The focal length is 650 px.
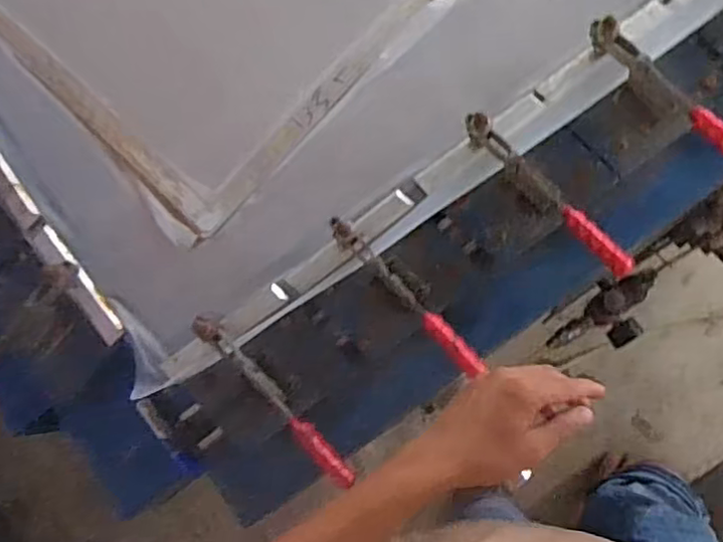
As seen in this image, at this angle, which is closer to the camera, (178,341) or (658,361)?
(178,341)

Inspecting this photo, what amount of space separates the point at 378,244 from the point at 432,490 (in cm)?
28.2

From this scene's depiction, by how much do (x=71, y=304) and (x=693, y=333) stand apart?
3.841ft

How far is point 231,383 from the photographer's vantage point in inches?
26.78

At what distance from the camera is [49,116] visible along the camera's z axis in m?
0.787

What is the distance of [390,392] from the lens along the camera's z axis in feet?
2.315

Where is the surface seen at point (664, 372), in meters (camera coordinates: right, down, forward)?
(0.641, 0.218, 1.326)

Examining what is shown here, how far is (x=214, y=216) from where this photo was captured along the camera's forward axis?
728 millimetres

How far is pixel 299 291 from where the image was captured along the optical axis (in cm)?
68.5

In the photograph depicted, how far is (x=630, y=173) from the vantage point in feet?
2.234

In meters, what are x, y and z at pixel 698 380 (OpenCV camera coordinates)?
(0.710, 0.234, 1.314)

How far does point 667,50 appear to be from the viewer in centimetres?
66.1

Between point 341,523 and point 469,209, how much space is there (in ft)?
1.228

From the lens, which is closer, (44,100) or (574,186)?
(574,186)

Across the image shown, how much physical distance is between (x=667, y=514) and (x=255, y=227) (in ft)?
1.871

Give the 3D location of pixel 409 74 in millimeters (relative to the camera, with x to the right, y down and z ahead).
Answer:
(55, -208, 729)

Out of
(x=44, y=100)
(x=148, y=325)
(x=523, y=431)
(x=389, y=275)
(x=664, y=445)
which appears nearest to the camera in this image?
(x=523, y=431)

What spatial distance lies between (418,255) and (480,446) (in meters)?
0.287

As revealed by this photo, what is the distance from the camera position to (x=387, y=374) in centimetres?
70.6

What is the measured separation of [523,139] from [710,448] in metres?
0.965

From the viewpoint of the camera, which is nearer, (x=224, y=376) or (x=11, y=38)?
(x=224, y=376)

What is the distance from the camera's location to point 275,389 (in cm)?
66.1

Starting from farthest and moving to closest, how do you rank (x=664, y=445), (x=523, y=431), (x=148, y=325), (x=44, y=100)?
1. (x=664, y=445)
2. (x=44, y=100)
3. (x=148, y=325)
4. (x=523, y=431)
